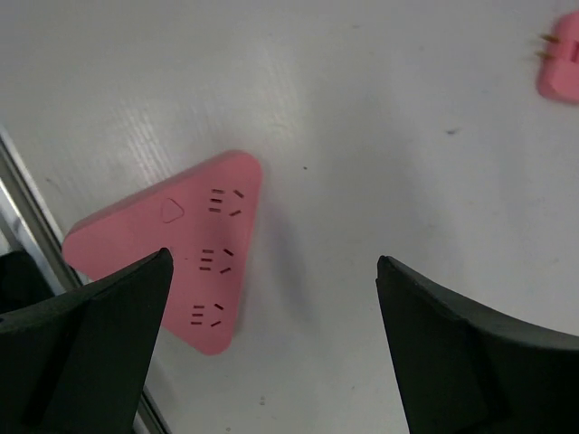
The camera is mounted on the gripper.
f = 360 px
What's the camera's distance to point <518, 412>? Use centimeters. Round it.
6 centimeters.
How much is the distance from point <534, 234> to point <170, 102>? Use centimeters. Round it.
33 centimeters.
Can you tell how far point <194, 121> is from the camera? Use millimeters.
253 millimeters.
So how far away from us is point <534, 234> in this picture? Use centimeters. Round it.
32 centimeters.
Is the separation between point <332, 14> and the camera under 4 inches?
No.
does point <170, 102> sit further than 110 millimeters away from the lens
Yes.
